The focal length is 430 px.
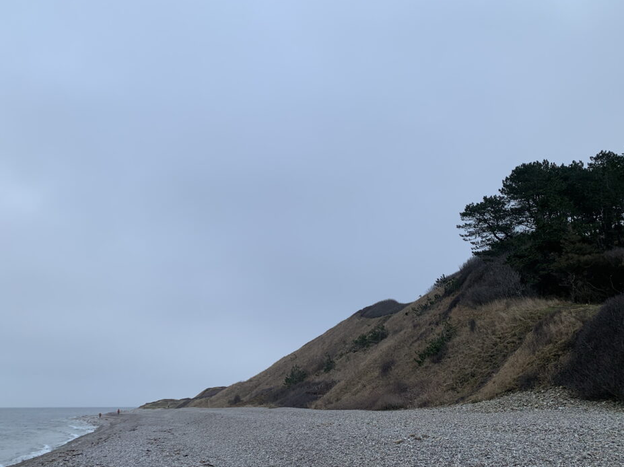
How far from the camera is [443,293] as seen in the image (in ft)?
151

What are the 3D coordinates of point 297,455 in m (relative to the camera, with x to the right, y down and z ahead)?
(-0.42, 6.46, 12.45)

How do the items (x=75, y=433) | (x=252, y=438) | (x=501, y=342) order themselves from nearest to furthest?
(x=252, y=438), (x=501, y=342), (x=75, y=433)

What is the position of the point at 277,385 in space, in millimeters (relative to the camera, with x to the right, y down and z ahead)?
(-4802, 21431, 60591)

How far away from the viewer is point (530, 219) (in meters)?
35.1

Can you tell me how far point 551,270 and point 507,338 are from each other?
6.51 metres

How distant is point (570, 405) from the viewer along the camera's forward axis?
1649 cm

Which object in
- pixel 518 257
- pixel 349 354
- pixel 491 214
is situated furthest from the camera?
pixel 349 354

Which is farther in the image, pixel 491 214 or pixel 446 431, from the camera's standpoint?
pixel 491 214

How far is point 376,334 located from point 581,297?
2914 centimetres

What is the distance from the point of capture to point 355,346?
55.5 meters

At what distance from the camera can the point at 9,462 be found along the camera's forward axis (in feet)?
82.1

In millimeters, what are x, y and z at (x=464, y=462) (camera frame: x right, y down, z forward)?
(3322, 4979, 9214)

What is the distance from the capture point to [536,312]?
25.8 m

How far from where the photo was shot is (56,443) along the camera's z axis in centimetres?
3428

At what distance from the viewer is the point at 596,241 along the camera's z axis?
29082 millimetres

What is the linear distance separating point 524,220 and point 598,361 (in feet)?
66.4

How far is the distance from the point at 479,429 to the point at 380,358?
26523 millimetres

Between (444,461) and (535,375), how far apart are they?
1318 centimetres

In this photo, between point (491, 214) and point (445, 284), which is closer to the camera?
point (491, 214)

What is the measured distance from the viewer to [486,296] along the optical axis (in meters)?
33.3

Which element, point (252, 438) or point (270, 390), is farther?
point (270, 390)

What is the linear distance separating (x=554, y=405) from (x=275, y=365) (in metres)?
61.7
